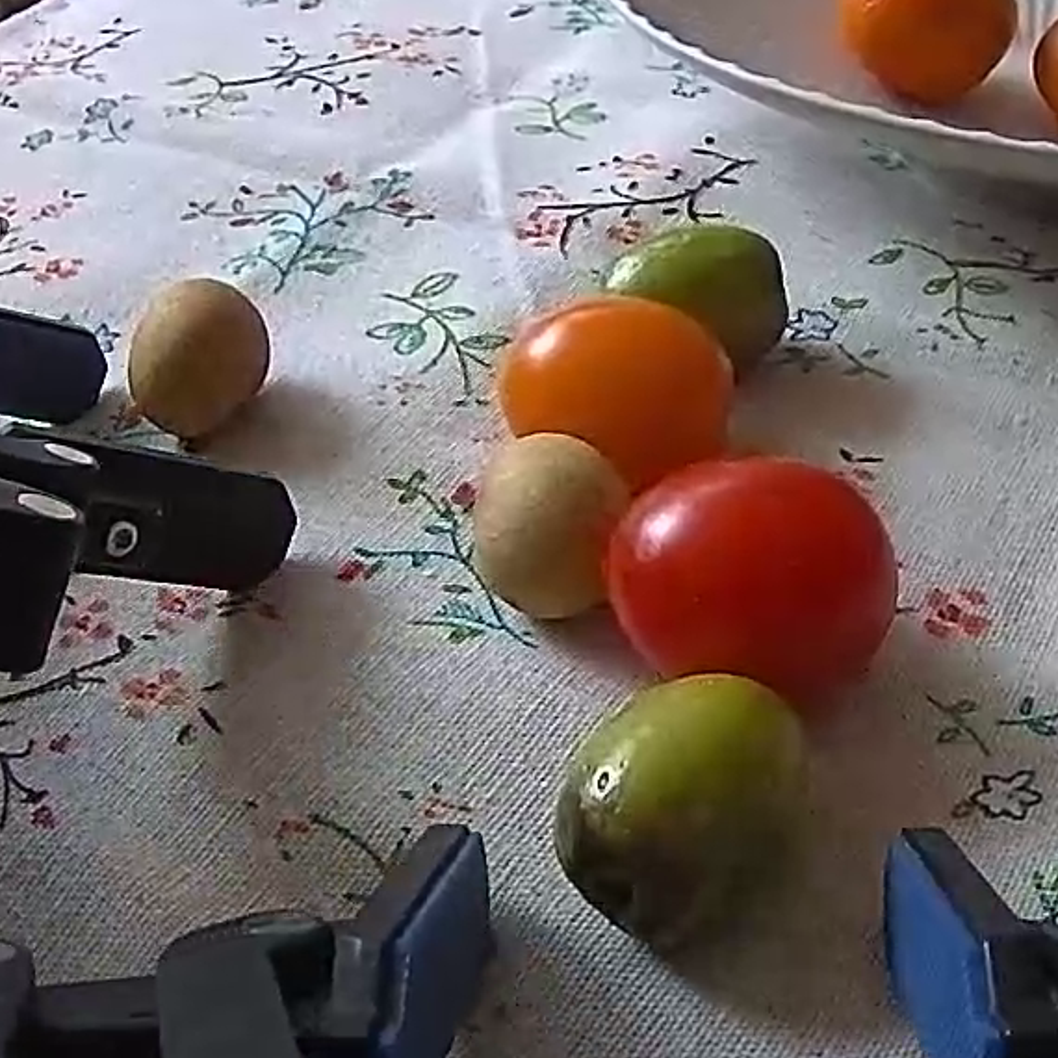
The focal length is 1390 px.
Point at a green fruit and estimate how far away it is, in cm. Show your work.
Location: (689, 787)
Opposite edges: (590, 899), (785, 703)
Apparent size = √((785 - 590)² + (899 - 703)²) = 276 px
Real size ≈ 3.2 cm
Depth = focal length × real size / apparent size = 1390 × 3.2 / 276 = 16.1 cm
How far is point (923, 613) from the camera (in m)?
0.200
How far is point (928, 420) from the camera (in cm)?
23.3
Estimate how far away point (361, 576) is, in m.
0.205
